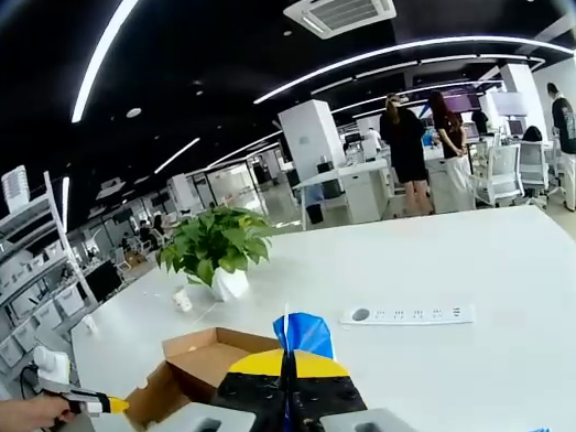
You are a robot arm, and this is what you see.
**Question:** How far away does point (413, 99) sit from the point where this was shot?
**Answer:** 511.5 cm.

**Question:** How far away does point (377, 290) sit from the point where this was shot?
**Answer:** 52.9 cm.

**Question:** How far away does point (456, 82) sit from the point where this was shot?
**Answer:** 424.3 cm.

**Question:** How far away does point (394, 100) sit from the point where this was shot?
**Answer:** 227.7 cm.

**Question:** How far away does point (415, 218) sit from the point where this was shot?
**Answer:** 87.8 cm.

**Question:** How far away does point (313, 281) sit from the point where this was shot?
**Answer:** 68.4 cm.

